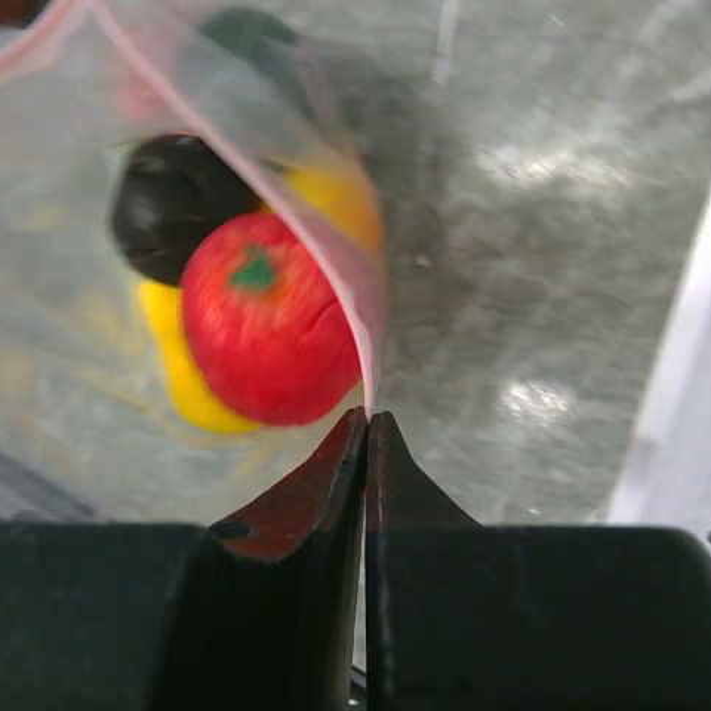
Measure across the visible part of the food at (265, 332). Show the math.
Actual span ≈ 7.4 cm
Edges: (215, 231), (310, 421)
Apparent span = √((310 − 215)² + (421 − 231)²) = 212 px
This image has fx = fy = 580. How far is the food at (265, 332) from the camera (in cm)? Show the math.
Depth = focal length × actual span / apparent span = 580 × 7.4 / 212 = 20.2 cm
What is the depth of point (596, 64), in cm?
24.4
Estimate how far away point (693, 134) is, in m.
0.23
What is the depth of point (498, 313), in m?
0.28
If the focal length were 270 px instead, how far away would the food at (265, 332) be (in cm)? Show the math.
Depth = focal length × actual span / apparent span = 270 × 7.4 / 212 = 9.4 cm
